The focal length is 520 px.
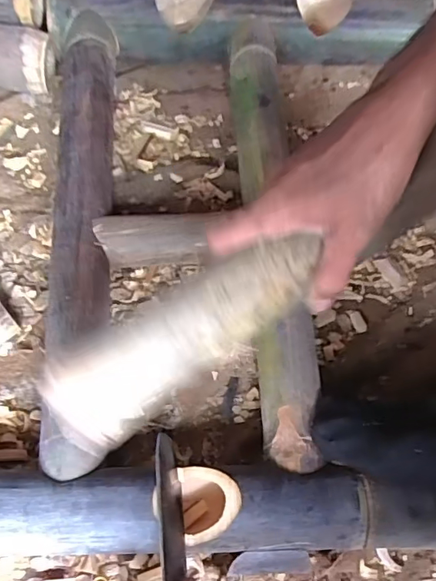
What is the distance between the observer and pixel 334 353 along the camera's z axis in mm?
579

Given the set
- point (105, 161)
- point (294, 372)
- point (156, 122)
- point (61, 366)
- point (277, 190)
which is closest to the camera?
point (61, 366)

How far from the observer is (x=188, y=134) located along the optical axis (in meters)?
0.745

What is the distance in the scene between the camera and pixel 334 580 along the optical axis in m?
0.439

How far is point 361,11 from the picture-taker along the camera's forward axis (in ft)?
2.590

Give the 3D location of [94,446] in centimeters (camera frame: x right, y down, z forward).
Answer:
(-9.1, 11.5, 36.0)

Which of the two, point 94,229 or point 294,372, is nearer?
point 294,372

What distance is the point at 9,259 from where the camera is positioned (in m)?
0.616

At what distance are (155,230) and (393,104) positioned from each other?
0.908 feet

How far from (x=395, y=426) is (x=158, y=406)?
0.696ft

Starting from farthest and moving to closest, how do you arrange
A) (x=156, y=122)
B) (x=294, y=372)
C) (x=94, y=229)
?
(x=156, y=122), (x=94, y=229), (x=294, y=372)

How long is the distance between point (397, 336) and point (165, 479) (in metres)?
0.314

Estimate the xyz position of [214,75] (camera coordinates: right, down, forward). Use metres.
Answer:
(-0.009, -0.273, 0.808)

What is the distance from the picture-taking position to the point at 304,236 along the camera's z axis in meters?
0.391

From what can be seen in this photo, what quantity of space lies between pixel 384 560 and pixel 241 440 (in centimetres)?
17.7

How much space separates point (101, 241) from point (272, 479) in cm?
30.5

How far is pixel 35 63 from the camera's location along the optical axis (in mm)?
698

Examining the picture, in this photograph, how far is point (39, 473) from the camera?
0.418 metres

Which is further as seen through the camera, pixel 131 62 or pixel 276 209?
pixel 131 62

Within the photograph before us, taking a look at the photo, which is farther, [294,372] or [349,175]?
[294,372]

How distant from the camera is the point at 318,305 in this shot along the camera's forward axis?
402mm

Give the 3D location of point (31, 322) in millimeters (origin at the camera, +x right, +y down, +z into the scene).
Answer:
(-208, 38, 572)

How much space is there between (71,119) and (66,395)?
399 millimetres
